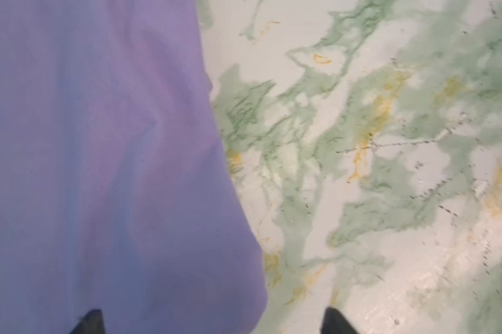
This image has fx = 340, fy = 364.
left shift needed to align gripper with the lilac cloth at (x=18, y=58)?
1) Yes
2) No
1) Yes
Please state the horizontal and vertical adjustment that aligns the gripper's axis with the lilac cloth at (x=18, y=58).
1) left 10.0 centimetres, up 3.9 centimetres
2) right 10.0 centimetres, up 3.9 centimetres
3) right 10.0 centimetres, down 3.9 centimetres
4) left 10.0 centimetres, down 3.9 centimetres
1) left 10.0 centimetres, up 3.9 centimetres
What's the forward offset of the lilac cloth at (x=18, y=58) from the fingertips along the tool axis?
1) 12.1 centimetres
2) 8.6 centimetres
1) 12.1 centimetres
